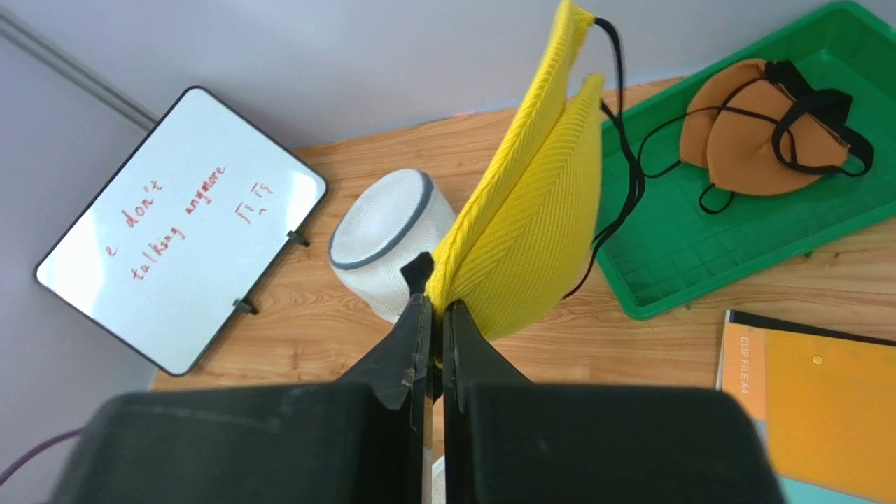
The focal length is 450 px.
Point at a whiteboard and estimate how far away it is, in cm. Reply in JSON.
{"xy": [178, 253], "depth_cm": 75.0}
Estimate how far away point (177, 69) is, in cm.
76.0
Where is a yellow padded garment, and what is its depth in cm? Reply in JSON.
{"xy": [537, 190], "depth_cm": 14.1}
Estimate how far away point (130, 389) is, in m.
0.815
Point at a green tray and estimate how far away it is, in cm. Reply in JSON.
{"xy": [736, 274], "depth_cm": 43.6}
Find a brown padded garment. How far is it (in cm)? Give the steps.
Position in the image: (763, 127)
Edge pixels: (753, 59), (786, 193)
Size in the image = sqrt((786 - 753)^2 + (193 - 59)^2) = 138 px
Real size ≈ 15.7 cm
Distance = focal length * real size / size in the image = 450 * 15.7 / 138 = 51.2 cm
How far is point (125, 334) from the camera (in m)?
0.734
